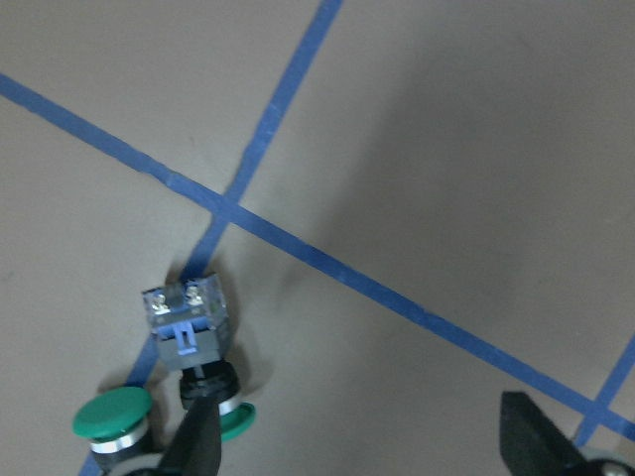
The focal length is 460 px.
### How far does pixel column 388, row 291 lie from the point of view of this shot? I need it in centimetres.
Maybe 25.6 centimeters.

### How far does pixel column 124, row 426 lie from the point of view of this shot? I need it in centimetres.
Maybe 22.5 centimeters.

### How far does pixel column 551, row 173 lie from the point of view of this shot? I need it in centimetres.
Maybe 25.2 centimeters.

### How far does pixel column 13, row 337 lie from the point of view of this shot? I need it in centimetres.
Maybe 24.9 centimeters.

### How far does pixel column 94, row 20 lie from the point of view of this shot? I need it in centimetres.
Maybe 23.0 centimeters.

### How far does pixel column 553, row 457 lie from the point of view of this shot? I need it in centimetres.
Maybe 11.0 centimeters.

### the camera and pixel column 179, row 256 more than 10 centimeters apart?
Yes.

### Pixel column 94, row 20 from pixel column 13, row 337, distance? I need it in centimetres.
They're about 17.3 centimeters apart.

